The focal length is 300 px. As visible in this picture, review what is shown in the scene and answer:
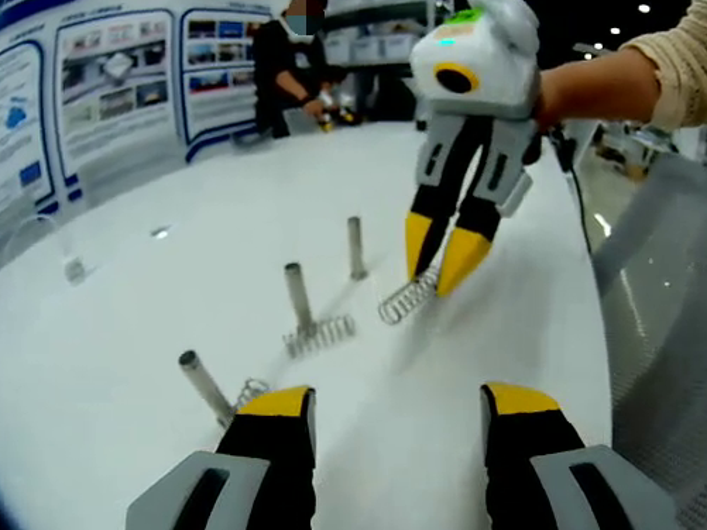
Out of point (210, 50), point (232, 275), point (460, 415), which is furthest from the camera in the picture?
point (210, 50)

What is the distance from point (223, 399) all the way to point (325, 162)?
66.4cm

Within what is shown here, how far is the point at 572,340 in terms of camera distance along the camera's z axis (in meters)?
0.178

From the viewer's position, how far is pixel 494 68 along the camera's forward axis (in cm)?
12.4

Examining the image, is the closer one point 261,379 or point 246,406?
point 246,406

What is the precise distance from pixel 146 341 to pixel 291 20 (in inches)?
68.25

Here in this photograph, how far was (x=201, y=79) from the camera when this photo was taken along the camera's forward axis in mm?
1736

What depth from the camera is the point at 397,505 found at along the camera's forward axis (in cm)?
11.0

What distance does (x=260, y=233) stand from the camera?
38.1cm

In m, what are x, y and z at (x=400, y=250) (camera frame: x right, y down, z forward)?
(0.050, -0.016, 0.317)

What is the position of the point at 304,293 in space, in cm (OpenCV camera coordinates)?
(-3.4, 2.0, 20.3)

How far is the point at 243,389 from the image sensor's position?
0.173 meters

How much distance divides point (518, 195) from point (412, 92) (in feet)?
8.541

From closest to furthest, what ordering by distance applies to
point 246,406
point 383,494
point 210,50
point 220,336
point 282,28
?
point 246,406, point 383,494, point 220,336, point 282,28, point 210,50

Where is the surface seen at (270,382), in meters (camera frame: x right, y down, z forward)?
(-0.057, 0.078, 0.183)

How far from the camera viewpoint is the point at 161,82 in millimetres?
1485

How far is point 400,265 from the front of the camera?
0.957 feet

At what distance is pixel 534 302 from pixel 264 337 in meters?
0.224

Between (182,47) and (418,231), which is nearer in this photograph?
(418,231)

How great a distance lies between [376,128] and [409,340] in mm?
1339

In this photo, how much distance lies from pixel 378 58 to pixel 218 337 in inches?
105.40

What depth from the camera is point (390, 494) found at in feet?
0.379
